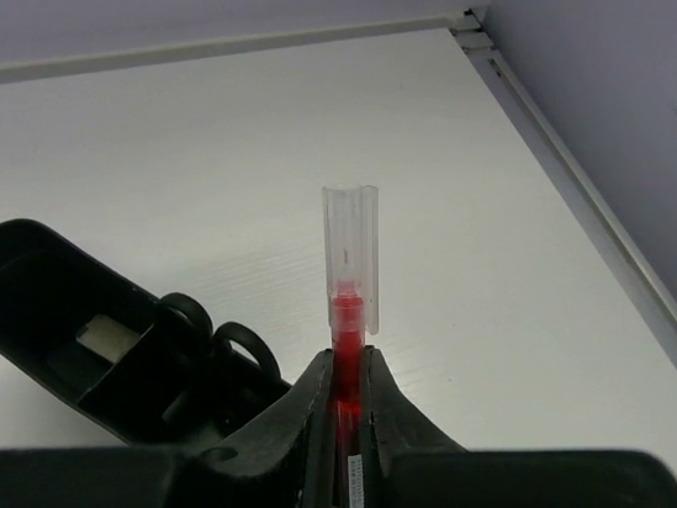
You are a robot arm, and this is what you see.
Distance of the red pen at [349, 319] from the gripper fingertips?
0.024m
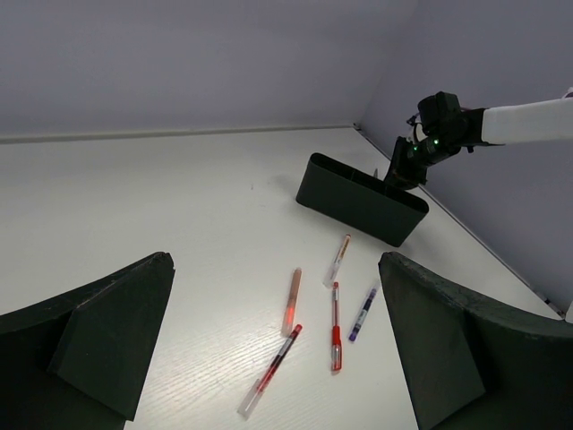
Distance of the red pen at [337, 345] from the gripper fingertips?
0.376m
